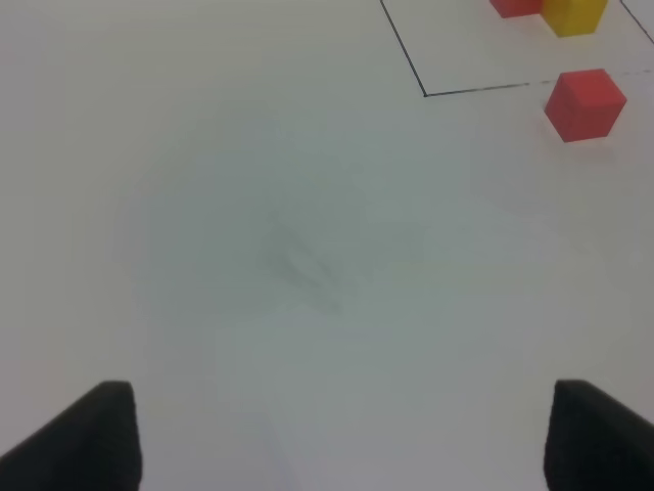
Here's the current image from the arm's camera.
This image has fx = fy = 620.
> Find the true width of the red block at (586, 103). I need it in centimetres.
5.9 cm
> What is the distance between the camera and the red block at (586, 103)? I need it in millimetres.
436 mm
